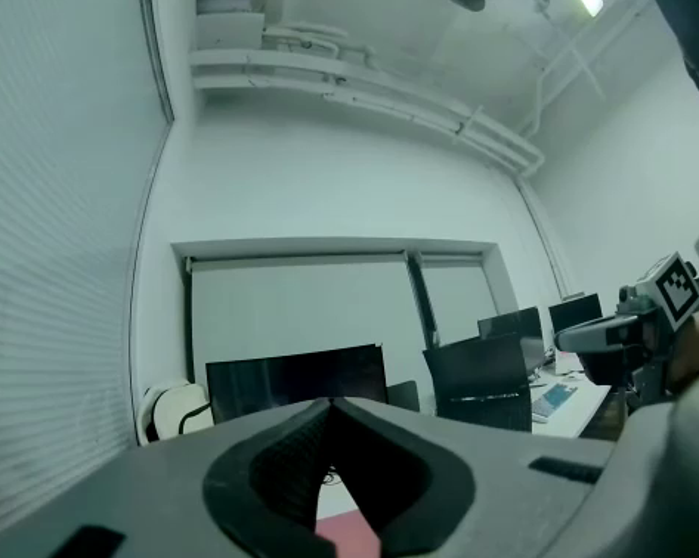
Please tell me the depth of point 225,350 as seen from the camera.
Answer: I'd estimate 93.3 centimetres.
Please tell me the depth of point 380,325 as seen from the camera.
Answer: I'd estimate 125.5 centimetres.
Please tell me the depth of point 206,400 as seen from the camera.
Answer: I'd estimate 58.2 centimetres.
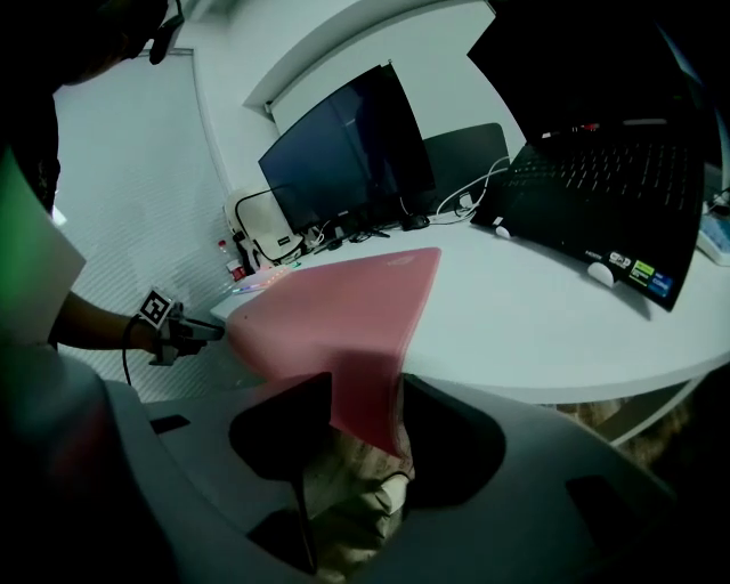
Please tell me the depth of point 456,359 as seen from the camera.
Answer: I'd estimate 10.9 centimetres.
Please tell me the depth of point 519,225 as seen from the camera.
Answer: I'd estimate 19.8 centimetres.
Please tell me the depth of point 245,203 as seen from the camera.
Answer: I'd estimate 56.8 centimetres.
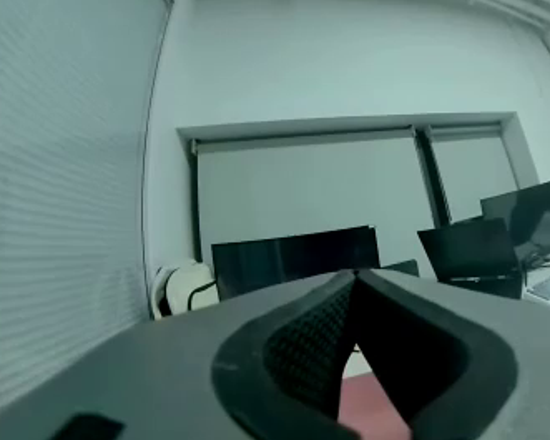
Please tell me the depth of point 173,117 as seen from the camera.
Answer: I'd estimate 119.5 centimetres.
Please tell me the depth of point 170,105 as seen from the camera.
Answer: I'd estimate 113.8 centimetres.
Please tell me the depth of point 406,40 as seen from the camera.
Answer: I'd estimate 121.3 centimetres.
